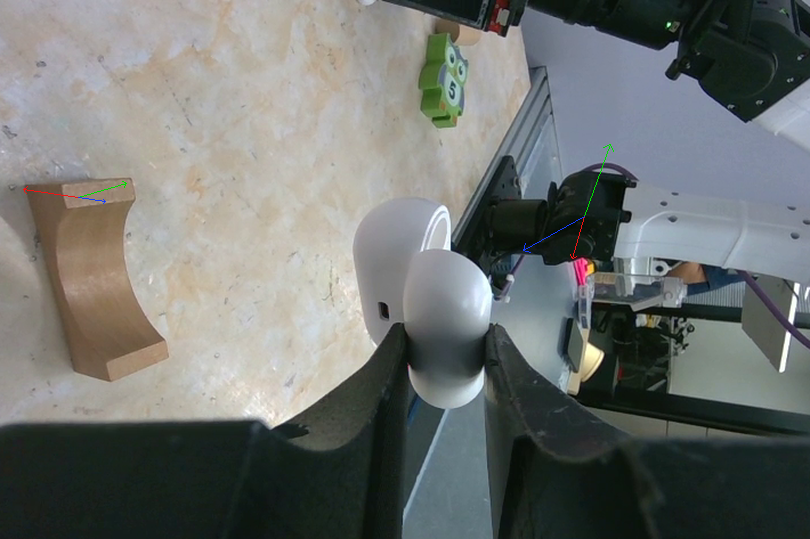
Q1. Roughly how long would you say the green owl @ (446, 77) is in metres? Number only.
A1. 0.077

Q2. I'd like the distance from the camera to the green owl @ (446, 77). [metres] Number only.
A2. 0.428

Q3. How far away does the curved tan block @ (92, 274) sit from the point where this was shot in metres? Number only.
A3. 0.192

